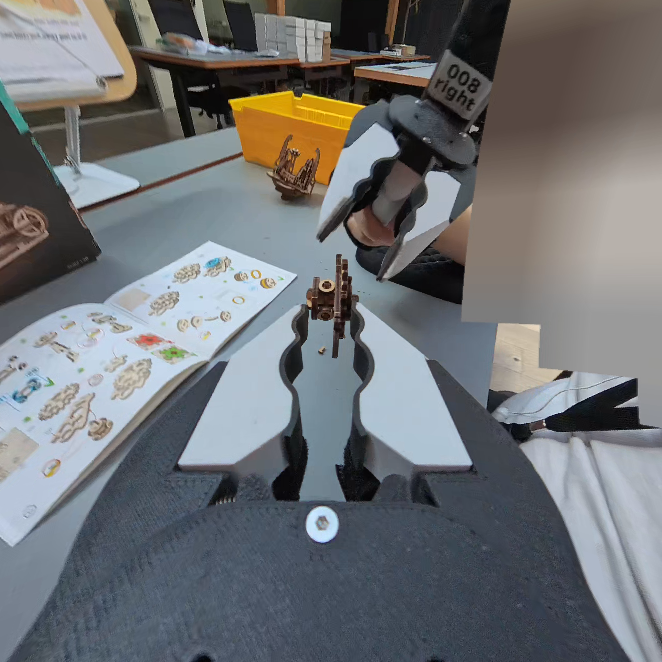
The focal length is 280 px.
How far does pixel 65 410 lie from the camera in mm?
201

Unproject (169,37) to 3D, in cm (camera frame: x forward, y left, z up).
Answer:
(186.4, 108.2, 196.8)

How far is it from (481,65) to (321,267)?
236 millimetres

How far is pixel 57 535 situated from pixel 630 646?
1.101ft

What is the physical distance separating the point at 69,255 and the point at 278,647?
0.41m

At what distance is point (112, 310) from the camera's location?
0.28 metres

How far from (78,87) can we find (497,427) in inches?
22.18

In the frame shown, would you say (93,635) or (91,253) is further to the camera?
(91,253)

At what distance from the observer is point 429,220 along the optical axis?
0.549 feet

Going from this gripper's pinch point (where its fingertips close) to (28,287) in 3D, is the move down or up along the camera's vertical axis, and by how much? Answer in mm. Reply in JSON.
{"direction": "up", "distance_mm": 31}

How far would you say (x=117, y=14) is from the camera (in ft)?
10.51

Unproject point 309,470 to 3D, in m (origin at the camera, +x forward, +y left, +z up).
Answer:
(0.200, 0.015, -0.101)

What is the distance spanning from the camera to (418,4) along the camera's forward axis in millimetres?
4883

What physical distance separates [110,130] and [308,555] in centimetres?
446.2

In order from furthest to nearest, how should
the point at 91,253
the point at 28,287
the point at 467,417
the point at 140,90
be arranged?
1. the point at 140,90
2. the point at 91,253
3. the point at 28,287
4. the point at 467,417

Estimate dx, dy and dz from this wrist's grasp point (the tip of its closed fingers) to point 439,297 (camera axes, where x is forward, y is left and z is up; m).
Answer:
(0.193, -0.136, 0.027)

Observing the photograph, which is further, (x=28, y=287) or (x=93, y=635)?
(x=28, y=287)

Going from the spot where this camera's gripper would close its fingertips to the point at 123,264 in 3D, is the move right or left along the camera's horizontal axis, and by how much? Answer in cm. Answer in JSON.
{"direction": "left", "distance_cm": 25.0}

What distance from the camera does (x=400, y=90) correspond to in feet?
4.73

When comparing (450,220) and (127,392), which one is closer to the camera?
(450,220)

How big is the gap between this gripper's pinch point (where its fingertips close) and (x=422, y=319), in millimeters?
197

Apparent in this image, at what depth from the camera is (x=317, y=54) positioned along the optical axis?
2.74 metres

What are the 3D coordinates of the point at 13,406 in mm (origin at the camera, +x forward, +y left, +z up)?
(202, 230, -55)

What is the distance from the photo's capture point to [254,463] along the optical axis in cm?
6.6

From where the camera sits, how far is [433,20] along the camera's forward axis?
16.142ft

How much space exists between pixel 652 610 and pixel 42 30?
752 millimetres

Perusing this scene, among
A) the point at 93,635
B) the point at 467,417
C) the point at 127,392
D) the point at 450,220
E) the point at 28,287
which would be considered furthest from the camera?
the point at 28,287
